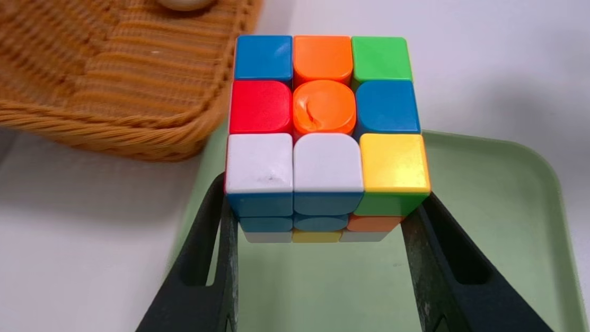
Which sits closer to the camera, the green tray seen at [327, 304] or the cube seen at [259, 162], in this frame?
The cube.
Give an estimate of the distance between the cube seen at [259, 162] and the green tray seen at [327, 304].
6.1 in.
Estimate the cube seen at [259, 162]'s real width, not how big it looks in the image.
0.8 in.
